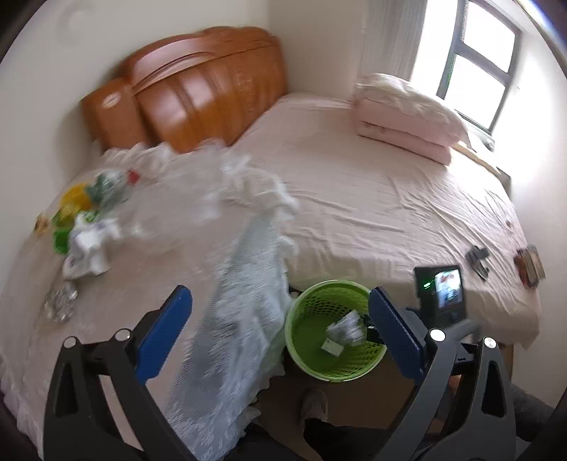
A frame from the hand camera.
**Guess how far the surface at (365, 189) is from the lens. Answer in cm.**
82.3 cm

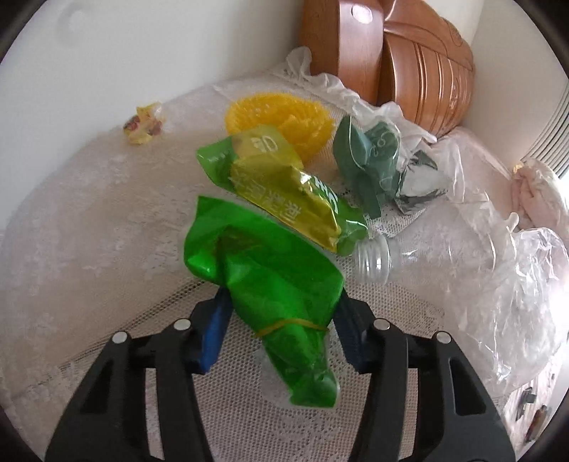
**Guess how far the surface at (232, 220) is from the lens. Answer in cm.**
8.8 cm

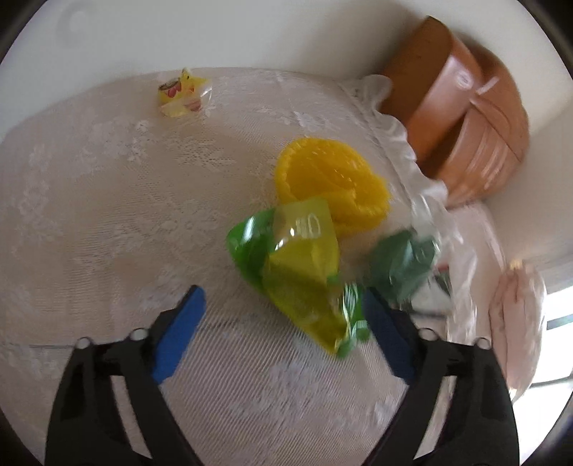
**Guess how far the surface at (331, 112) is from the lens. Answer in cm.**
24.0 cm

